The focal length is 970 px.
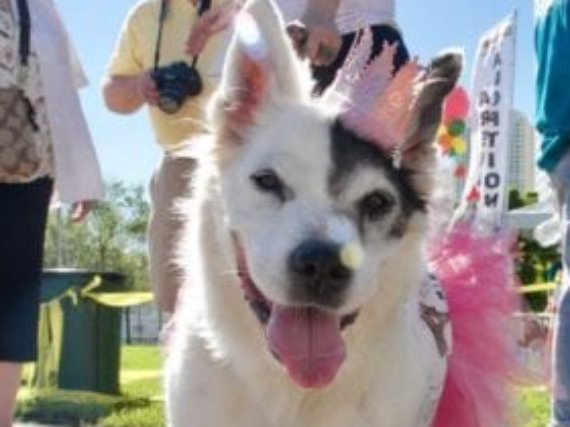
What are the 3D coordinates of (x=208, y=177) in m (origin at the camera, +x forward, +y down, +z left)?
(2.16, -0.08, 0.16)

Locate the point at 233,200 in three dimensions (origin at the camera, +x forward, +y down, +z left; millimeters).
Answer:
(2027, -26, 105)

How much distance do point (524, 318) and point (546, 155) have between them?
1.34 metres

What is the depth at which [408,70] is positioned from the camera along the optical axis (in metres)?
2.11

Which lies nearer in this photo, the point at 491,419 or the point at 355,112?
the point at 355,112

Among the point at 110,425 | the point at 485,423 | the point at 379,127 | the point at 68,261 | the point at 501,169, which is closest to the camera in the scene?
the point at 379,127

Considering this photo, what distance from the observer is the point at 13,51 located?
4.14 meters

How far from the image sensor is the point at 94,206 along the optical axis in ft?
14.8

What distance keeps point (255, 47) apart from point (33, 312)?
7.97 ft

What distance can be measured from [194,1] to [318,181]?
89.6 inches

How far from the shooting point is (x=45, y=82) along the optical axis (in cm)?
425

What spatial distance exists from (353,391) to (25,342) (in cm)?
251

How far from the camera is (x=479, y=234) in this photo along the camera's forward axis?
9.52ft

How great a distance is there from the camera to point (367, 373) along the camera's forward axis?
1.96 meters

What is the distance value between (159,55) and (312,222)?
7.53 ft

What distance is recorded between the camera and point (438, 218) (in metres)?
2.30

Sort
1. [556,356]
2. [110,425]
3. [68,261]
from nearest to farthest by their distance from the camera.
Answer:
[556,356]
[110,425]
[68,261]

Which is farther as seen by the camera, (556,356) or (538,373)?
(556,356)

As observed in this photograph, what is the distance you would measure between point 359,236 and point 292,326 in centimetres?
22

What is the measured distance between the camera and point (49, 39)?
4280 mm

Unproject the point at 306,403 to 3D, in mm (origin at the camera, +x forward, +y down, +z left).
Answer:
(1928, 383, -43)

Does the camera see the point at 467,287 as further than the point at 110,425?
No

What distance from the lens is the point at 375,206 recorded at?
198 centimetres
